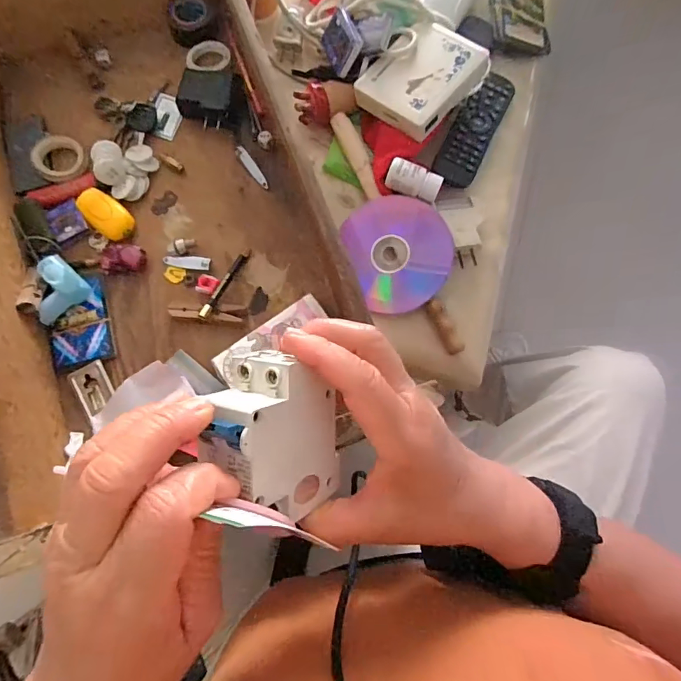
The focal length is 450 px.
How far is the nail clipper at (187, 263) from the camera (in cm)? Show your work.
Edges: (162, 259), (211, 264)
Physical size parallel to the image plane ≈ 4.6 cm
Size in the image = √((211 - 162)² + (264 - 259)²) = 49 px
Depth = focal length × physical size / size in the image = 450 × 4.6 / 49 = 42.2 cm
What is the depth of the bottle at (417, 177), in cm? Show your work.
Edges: (387, 171), (440, 190)
Physical size parallel to the image plane ≈ 5.4 cm
Size in the image = √((440 - 387)² + (190 - 171)²) = 56 px
Depth = focal length × physical size / size in the image = 450 × 5.4 / 56 = 43.4 cm
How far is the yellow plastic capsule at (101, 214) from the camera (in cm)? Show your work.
Edges: (81, 193), (129, 236)
Physical size parallel to the image plane ≈ 6.2 cm
Size in the image = √((129 - 81)² + (236 - 193)²) = 64 px
Depth = focal length × physical size / size in the image = 450 × 6.2 / 64 = 43.6 cm
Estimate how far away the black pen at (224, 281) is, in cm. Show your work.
Edges: (248, 251), (201, 319)
Physical size parallel to the image plane ≈ 7.6 cm
Size in the image = √((248 - 201)² + (319 - 251)²) = 83 px
Depth = focal length × physical size / size in the image = 450 × 7.6 / 83 = 41.2 cm
